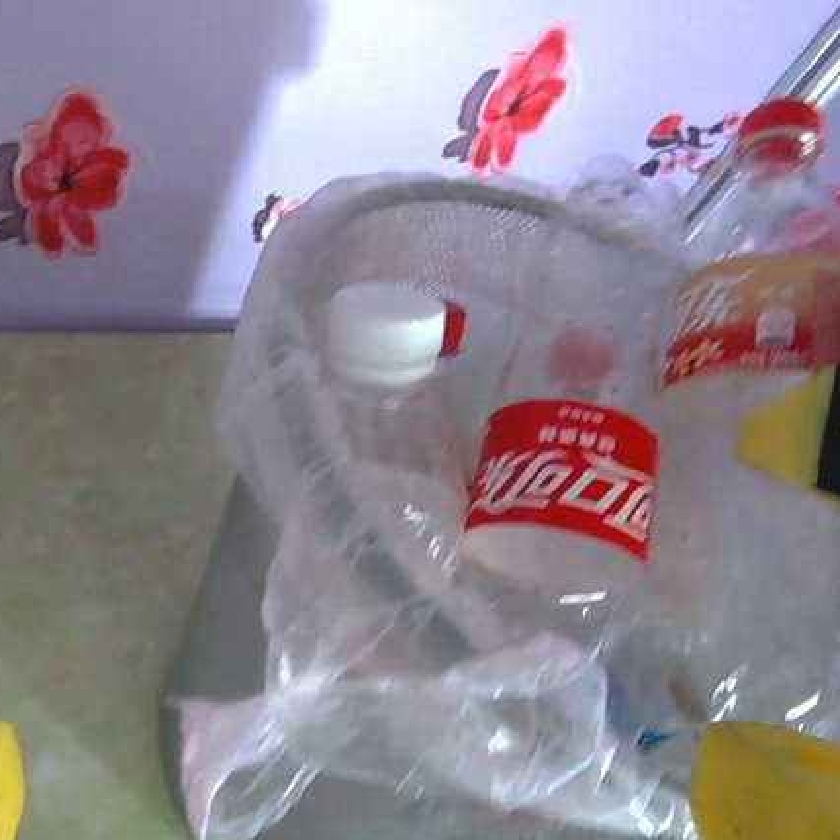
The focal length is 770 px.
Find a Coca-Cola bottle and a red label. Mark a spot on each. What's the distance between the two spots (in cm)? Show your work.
Coca-Cola bottle: at (809, 318), depth ~ 24.9 cm
Red label: at (566, 465), depth ~ 24.4 cm
Difference in the image plane ~ 9.5 cm
Depth difference = 24.9 - 24.4 = 0.5 cm
Total distance = sqrt(difference in the image plane**2 + depth difference**2) = sqrt(9.5**2 + 0.5**2) = 9.5 cm
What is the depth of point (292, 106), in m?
0.510
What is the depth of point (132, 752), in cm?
40.0
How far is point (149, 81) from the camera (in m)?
0.459
